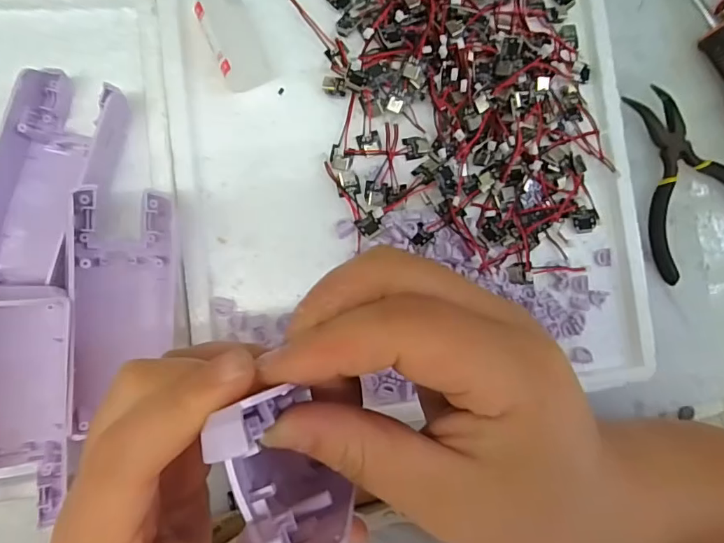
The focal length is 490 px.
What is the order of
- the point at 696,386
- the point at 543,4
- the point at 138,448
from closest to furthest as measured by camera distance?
the point at 138,448
the point at 543,4
the point at 696,386

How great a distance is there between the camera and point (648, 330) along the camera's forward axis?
28.7 centimetres

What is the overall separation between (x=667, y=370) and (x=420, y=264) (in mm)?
250

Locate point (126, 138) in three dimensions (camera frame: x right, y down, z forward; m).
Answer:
(-0.122, -0.069, 0.246)

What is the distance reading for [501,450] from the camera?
0.133m

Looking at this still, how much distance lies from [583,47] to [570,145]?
0.200 ft

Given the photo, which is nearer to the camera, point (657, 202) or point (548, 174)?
point (548, 174)

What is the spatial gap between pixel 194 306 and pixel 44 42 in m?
0.160

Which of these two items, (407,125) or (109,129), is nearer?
(109,129)

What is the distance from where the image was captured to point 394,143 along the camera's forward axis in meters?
0.268

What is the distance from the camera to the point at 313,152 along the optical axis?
26.3cm

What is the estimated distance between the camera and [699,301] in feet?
1.048

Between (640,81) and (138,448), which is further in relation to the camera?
(640,81)

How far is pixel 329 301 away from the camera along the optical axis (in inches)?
5.57

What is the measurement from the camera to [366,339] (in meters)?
0.127

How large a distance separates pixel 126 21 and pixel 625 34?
0.304 metres

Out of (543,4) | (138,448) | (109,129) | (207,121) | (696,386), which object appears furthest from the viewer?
(696,386)

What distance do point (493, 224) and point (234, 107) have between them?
15.6 cm

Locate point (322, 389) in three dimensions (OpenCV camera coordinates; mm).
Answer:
(-13, 38, 159)

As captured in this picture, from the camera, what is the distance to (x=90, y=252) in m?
0.220

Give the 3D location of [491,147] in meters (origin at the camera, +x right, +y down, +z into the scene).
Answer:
(0.071, -0.069, 0.270)

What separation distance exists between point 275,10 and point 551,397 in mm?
242

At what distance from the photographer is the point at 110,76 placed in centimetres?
25.2
